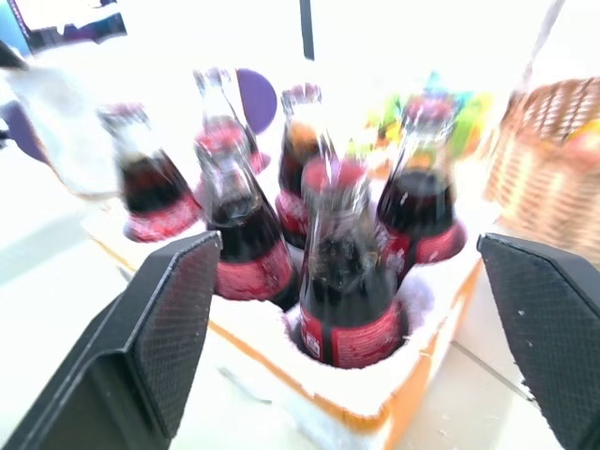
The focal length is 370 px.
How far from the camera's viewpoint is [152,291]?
6.7cm

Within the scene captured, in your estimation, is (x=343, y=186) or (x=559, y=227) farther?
(x=559, y=227)

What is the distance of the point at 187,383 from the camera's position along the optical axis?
0.253 feet

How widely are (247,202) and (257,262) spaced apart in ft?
0.11

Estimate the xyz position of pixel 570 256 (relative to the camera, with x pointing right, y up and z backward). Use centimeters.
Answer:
(5.7, -0.7, -7.6)

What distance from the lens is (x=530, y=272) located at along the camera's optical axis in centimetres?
8.0

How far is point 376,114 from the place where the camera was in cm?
51.8

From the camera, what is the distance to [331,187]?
0.15 meters

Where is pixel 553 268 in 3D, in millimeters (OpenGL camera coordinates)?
(52, -9, -73)

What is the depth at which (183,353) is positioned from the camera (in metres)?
0.07

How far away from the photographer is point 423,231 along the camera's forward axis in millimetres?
199

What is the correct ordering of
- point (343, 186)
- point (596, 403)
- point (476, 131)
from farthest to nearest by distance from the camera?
point (476, 131)
point (343, 186)
point (596, 403)

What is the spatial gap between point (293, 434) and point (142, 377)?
21.1 cm

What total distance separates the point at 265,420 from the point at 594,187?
0.970 ft

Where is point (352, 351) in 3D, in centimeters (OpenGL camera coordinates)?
(2.5, -5.7, -16.5)

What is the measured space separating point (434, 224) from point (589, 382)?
139 mm

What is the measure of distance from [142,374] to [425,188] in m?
0.17

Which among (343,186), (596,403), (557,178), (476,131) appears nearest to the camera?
(596,403)

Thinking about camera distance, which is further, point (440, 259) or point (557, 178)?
point (557, 178)

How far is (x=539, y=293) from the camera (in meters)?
0.08

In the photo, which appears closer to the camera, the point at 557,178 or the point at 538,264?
the point at 538,264

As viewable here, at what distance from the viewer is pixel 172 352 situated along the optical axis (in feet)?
0.23

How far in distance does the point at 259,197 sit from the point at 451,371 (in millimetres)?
181
